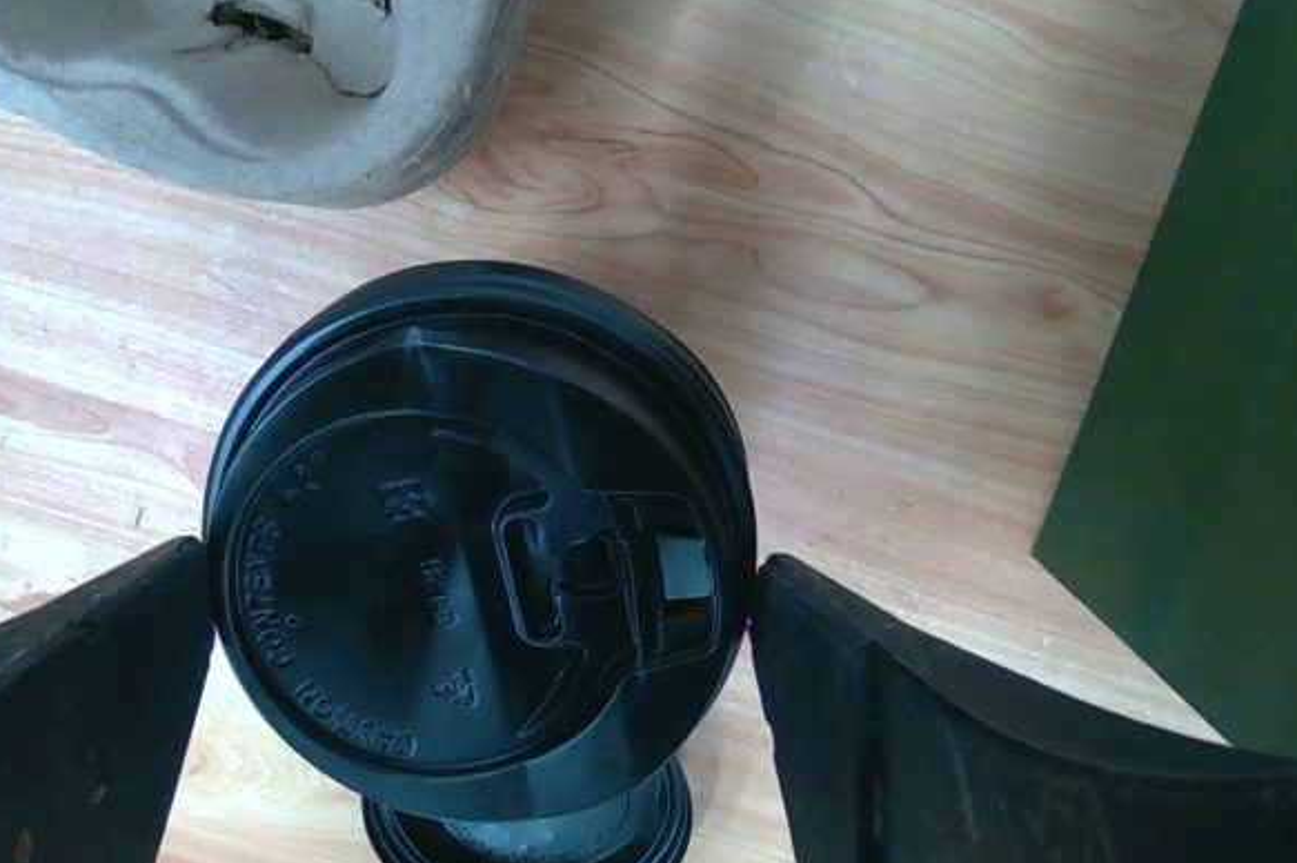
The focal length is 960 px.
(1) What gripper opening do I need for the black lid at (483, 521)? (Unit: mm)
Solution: I'd say 81mm.
